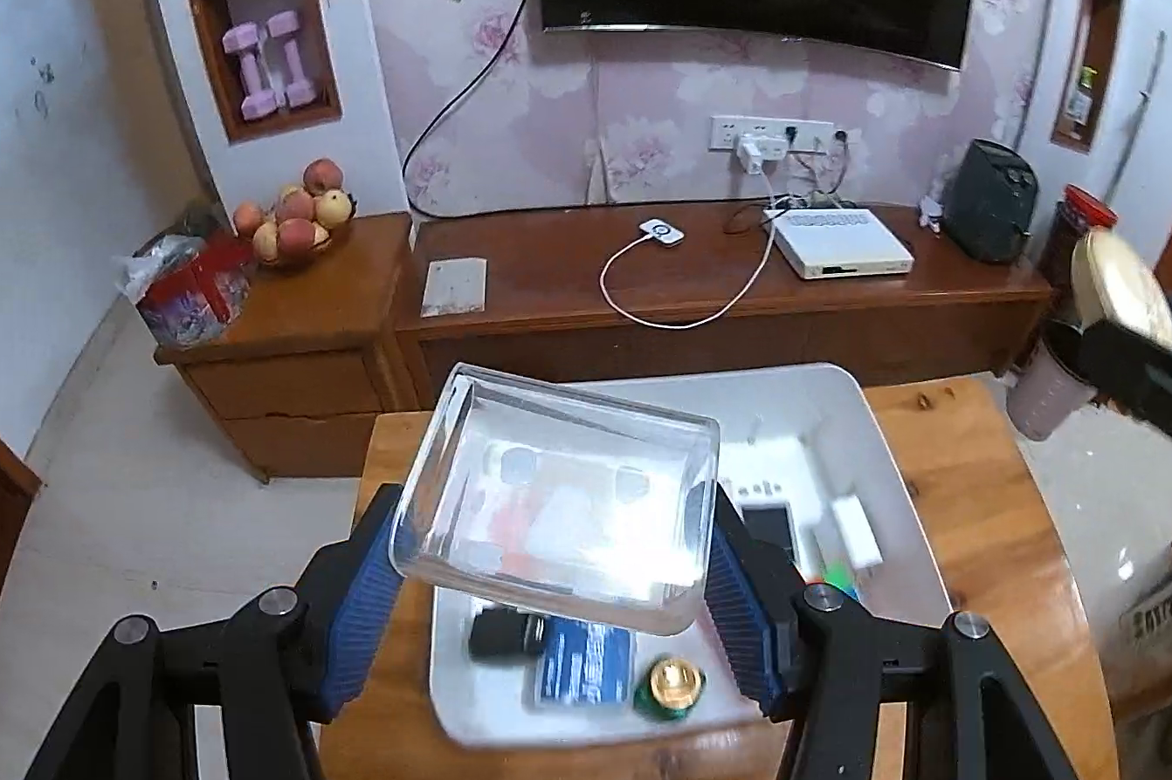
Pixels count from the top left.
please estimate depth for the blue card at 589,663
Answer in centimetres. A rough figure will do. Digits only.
28
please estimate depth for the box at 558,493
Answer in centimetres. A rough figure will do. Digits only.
10
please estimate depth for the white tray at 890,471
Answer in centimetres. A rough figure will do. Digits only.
31
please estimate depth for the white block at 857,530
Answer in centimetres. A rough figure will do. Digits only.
31
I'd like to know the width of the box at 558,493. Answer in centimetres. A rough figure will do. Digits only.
6
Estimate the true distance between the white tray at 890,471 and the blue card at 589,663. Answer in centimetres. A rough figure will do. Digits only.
24
